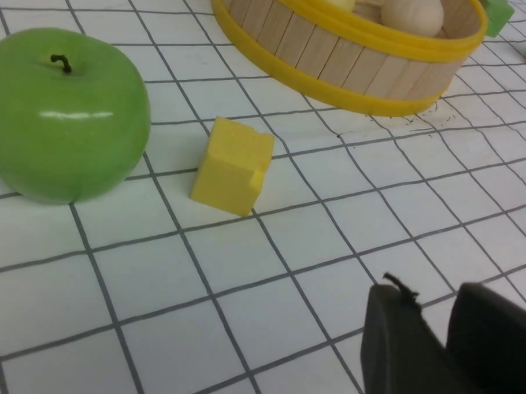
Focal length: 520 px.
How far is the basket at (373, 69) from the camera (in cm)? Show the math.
Real span ≈ 17.8 cm
Edges: (237, 47), (476, 47)
Span in pixels = 476 - 237 = 239 px
Distance = focal length × real span / span in pixels = 520 × 17.8 / 239 = 38.7 cm
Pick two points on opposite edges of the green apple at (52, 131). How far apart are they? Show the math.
Real span ≈ 7.8 cm
Edges: (30, 198), (85, 35)
Span in pixels = √((85 - 30)² + (198 - 35)²) = 172 px
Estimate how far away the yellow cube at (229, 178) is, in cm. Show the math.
Real span ≈ 4.7 cm
Edges: (220, 208), (247, 126)
Span in pixels = √((247 - 220)² + (208 - 126)²) = 86 px
Distance = focal length × real span / span in pixels = 520 × 4.7 / 86 = 28.4 cm
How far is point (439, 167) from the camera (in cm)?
38.0
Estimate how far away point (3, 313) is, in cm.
21.2
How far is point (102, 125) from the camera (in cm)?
22.0
